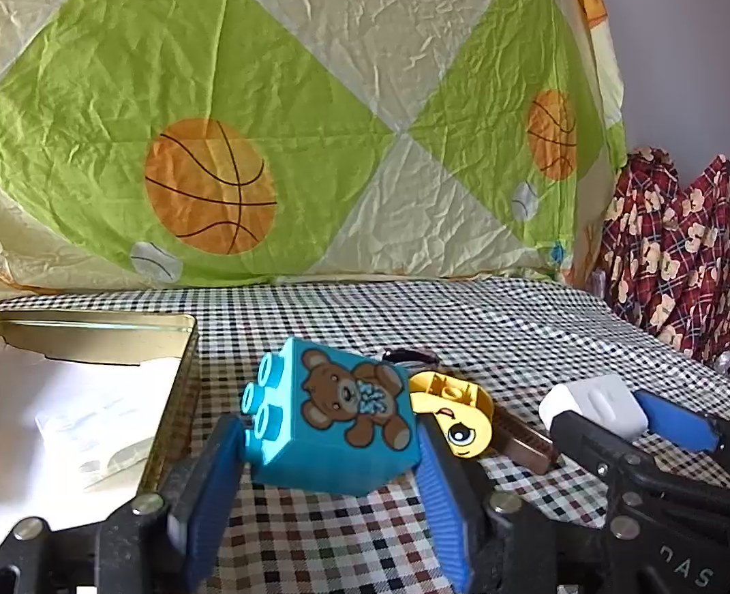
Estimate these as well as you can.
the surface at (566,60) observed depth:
59.7 centimeters
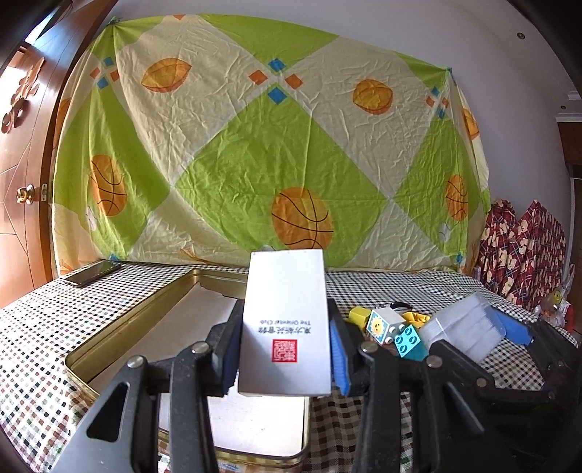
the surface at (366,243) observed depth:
55.6 centimeters
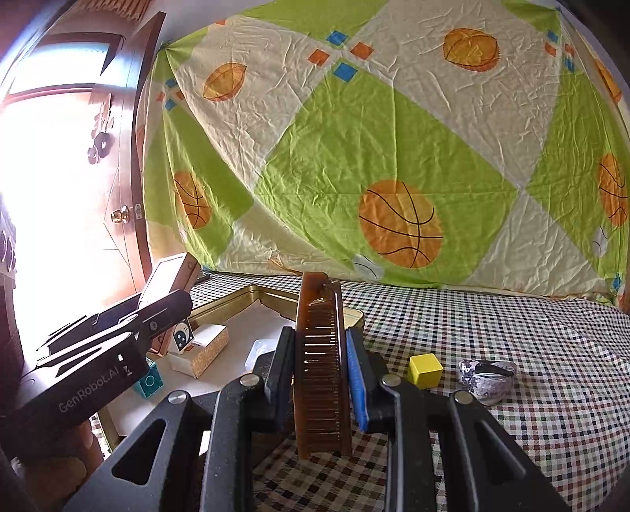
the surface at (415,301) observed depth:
39.7 centimeters
